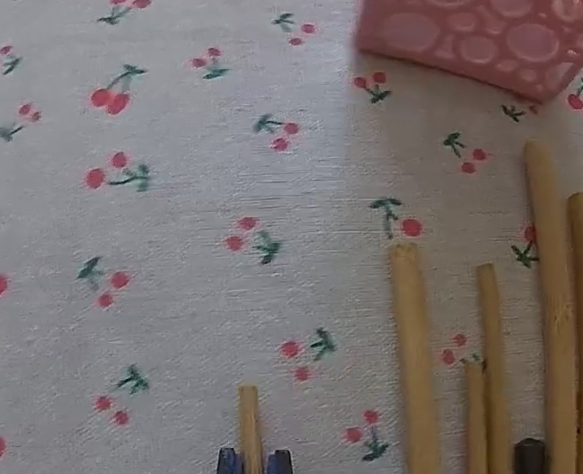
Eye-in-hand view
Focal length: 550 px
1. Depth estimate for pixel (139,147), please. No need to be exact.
That's 15 cm.
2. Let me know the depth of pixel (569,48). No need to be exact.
It's roughly 14 cm from the lens.
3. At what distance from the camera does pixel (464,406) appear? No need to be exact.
Depth: 13 cm.
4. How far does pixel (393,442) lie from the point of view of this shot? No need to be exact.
It's 12 cm away.
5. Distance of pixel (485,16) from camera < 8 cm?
No.
